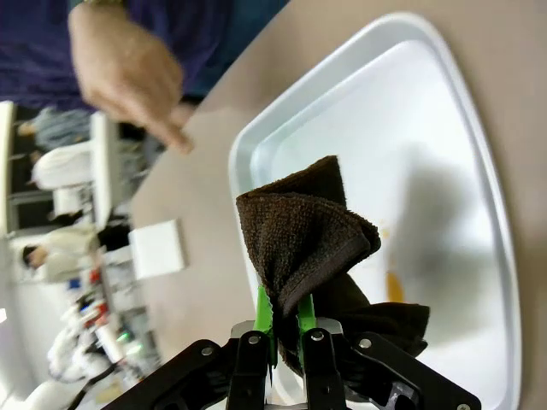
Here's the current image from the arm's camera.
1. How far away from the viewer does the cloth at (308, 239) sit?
Approximately 114 mm
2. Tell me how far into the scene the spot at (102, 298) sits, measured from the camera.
Approximately 2164 mm
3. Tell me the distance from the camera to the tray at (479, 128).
Approximately 162 mm
